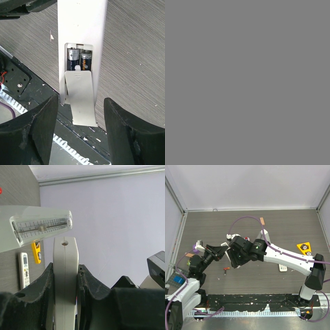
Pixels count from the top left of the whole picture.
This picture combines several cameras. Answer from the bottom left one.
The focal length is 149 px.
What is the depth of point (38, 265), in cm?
72.6
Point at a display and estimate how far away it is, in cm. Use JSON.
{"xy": [25, 259], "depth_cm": 50.4}
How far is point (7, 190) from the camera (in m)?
0.467
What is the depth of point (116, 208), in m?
0.891
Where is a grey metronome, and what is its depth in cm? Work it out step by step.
Pixel: (24, 228)
Edge pixels: (21, 205), (32, 242)
Apparent span = sqrt((32 - 21)^2 + (242 - 205)^2) = 39 px
Physical span: about 9.8 cm
Distance from the camera = focal length * physical span / apparent span = 149 * 9.8 / 39 = 37.4 cm
